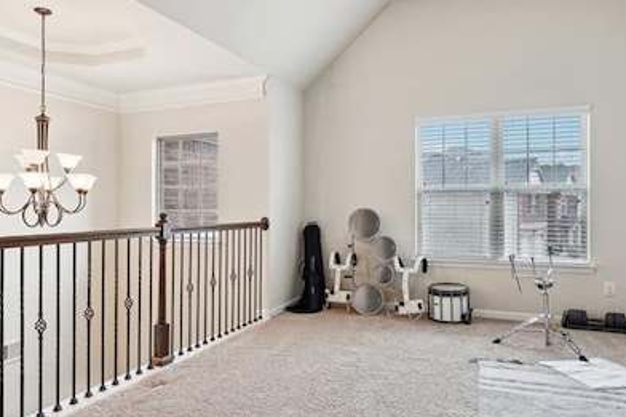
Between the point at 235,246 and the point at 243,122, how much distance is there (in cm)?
128

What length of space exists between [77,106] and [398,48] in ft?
11.4

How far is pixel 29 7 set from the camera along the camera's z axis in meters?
3.48

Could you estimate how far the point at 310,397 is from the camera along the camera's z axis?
269 centimetres

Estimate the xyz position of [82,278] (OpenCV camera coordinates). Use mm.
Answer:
(-2590, 789, 5138)

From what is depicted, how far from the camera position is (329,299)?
192 inches

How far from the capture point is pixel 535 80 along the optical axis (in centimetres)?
445

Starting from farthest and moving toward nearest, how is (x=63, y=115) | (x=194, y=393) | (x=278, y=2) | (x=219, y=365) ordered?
(x=63, y=115)
(x=278, y=2)
(x=219, y=365)
(x=194, y=393)

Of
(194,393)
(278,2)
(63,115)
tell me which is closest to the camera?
(194,393)

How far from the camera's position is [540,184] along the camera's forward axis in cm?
447

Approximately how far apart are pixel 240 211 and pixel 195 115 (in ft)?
3.93

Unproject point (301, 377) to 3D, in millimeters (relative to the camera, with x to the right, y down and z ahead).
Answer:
(-81, 1095, 2985)

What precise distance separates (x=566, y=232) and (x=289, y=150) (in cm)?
282

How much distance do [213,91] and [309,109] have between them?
1086 mm

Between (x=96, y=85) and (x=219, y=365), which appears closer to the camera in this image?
(x=219, y=365)

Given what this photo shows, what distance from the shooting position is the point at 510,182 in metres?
4.58

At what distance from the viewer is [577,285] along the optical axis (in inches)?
170

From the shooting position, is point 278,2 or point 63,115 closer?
point 278,2

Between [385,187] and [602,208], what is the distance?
2.00 metres

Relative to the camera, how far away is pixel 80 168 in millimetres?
4997

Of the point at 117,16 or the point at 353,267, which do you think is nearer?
the point at 117,16

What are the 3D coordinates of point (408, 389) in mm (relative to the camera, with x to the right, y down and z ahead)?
(575, 1100, 2825)

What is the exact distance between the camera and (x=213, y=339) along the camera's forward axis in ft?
12.5
